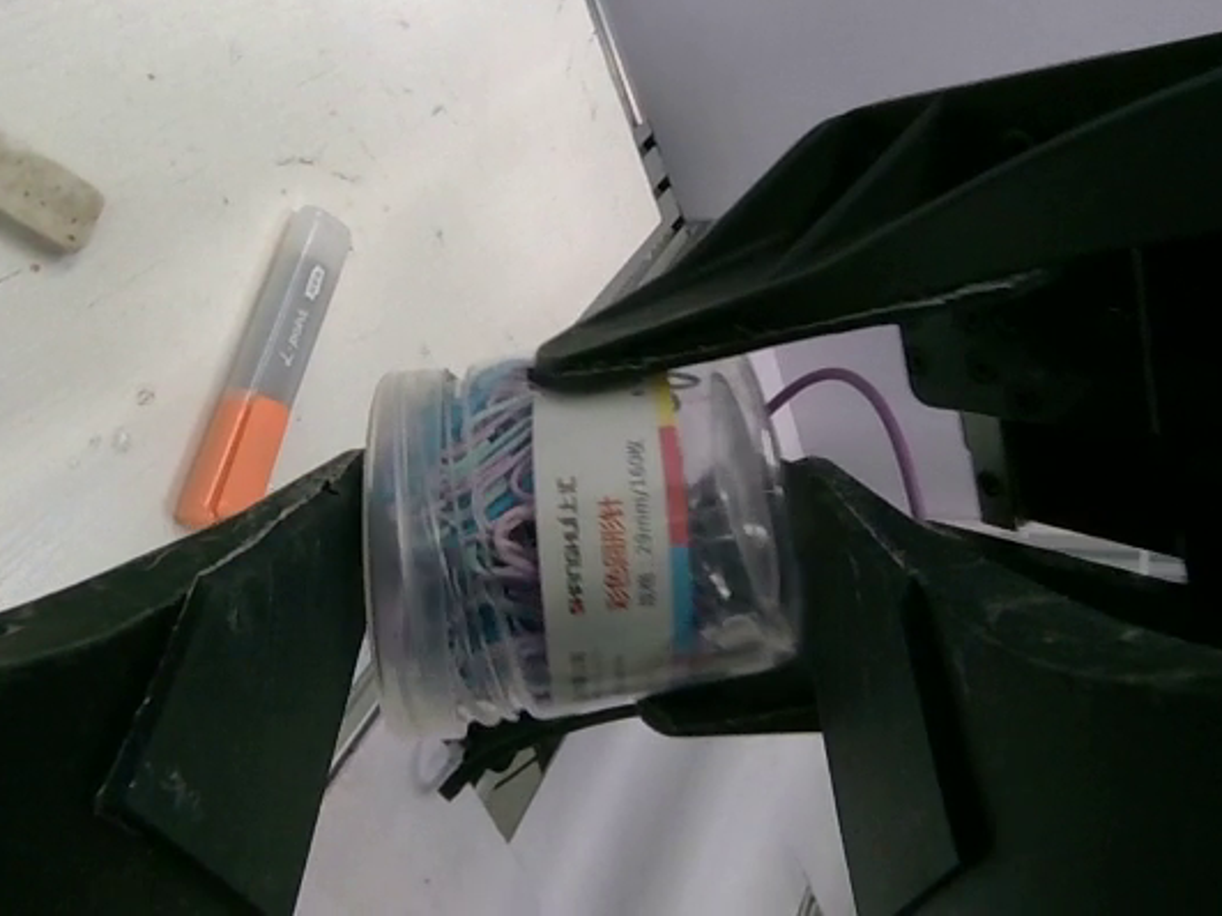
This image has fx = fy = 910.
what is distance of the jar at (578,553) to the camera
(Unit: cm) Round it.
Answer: 12
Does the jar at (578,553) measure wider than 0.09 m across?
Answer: no
